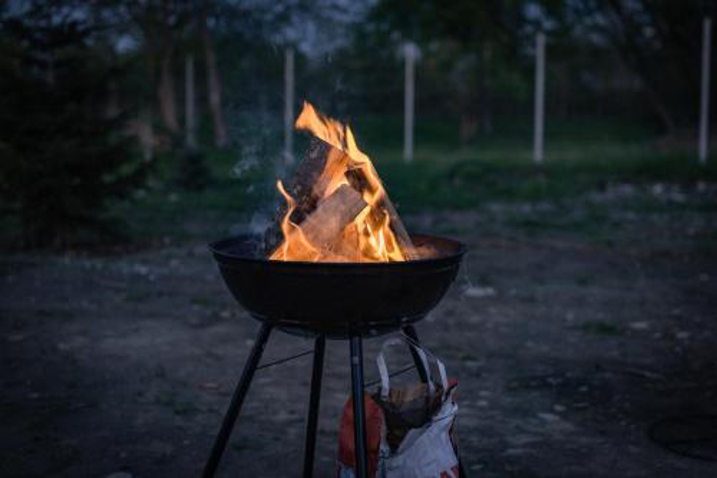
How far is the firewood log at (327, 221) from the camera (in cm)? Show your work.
Opposite edges: (310, 243), (360, 193)
Real size: about 22.7 cm
Size in the image = sqrt((360 - 310)^2 + (243 - 193)^2) = 71 px
Focal length: about 810 px
Depth = focal length * real size / size in the image = 810 * 22.7 / 71 = 259.0 cm
